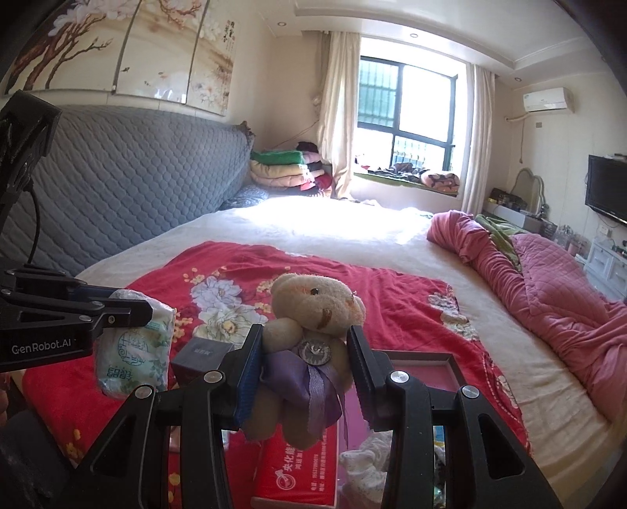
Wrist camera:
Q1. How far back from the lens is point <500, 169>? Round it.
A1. 2.3 m.

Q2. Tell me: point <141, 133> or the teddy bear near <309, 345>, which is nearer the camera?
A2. The teddy bear near <309, 345>.

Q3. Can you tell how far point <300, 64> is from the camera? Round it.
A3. 2.2 m.

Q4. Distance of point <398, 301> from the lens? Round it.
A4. 0.6 m.

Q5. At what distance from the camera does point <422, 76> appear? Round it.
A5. 2.6 m.

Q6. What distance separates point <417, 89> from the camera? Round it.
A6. 2.7 m.

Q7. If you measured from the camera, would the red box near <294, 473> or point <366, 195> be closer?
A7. The red box near <294, 473>.

